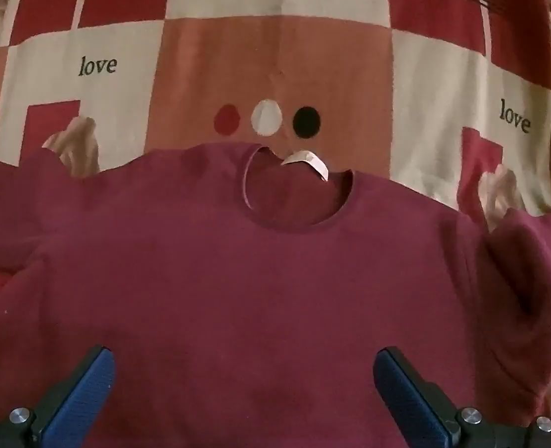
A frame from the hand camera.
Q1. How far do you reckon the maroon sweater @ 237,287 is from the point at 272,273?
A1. 2.5 centimeters or so.

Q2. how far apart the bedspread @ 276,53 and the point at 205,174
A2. Somewhere around 15.1 centimeters.

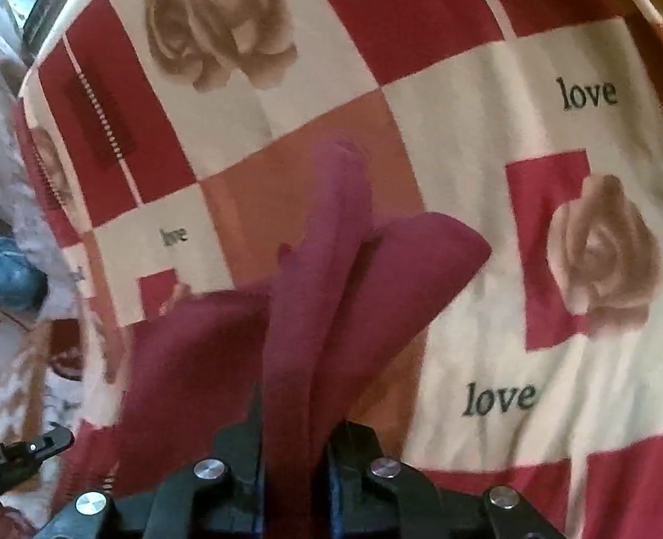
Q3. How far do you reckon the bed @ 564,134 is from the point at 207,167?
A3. 37.6 centimeters or so.

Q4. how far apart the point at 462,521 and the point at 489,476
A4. Somewhere around 17.3 centimeters.

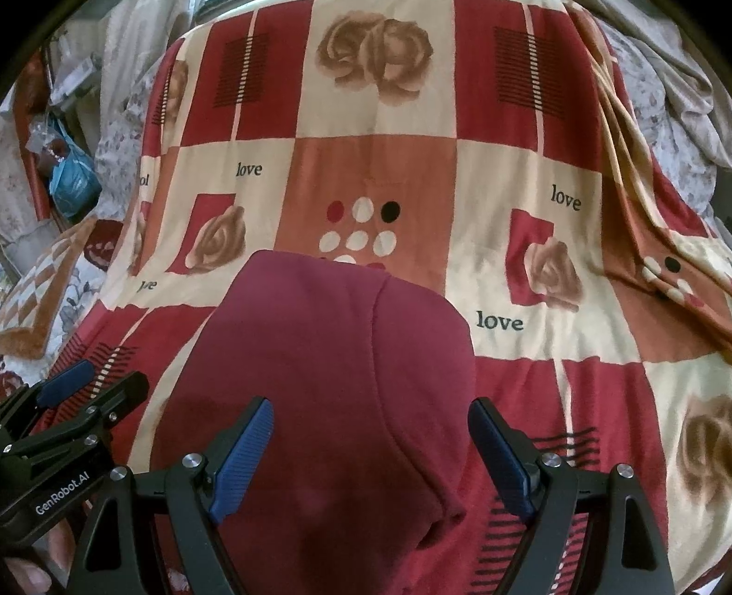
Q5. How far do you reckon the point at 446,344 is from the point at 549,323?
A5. 16.7 centimeters or so.

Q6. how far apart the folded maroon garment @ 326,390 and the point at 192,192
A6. Somewhere around 47.7 centimeters.

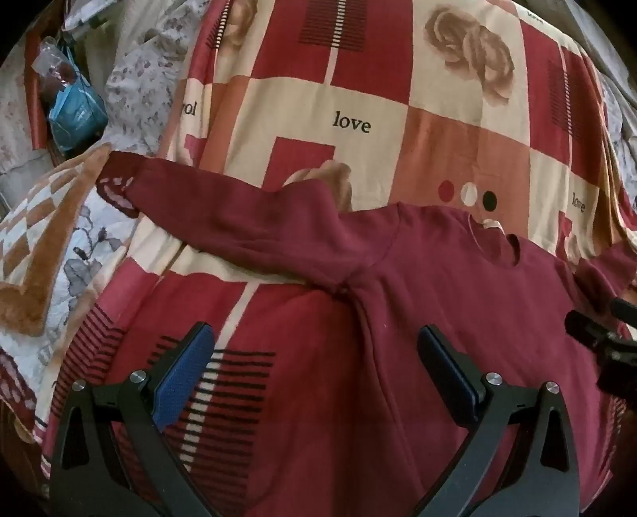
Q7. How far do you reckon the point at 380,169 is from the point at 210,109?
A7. 28.8 centimeters or so.

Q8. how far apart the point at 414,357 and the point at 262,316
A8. Somewhere around 13.1 centimeters.

